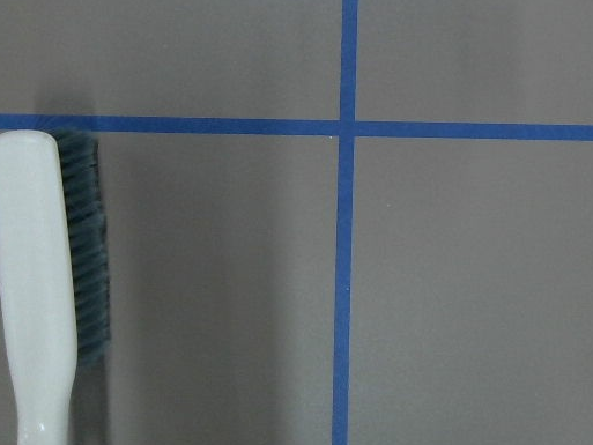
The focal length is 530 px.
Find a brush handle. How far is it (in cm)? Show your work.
Location: (29, 215)
Edge pixels: (0, 294), (72, 286)
Size in the image = √((72 − 0)² + (294 − 286)²) = 72 px
True size ≈ 3.8 cm
Distance from the camera = focal length × true size / size in the image = 530 × 3.8 / 72 = 28.0 cm
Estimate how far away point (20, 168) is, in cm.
29.0
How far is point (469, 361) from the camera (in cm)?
34.4
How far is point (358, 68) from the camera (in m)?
0.339
